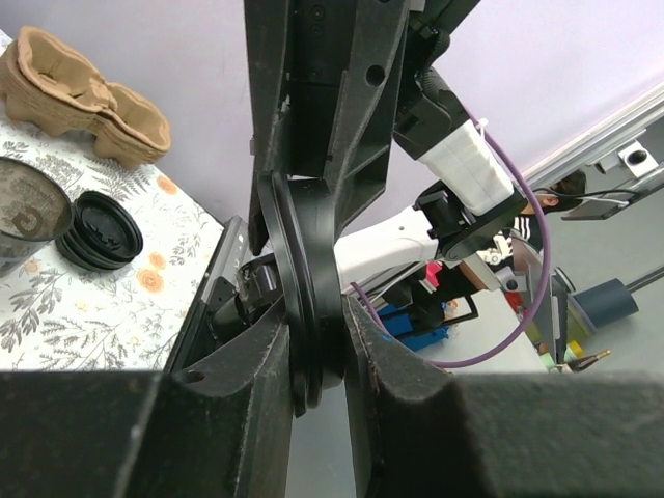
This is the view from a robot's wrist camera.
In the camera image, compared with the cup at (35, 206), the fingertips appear lower.
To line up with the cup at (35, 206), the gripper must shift left.
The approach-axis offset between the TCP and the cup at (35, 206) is 191 millimeters.
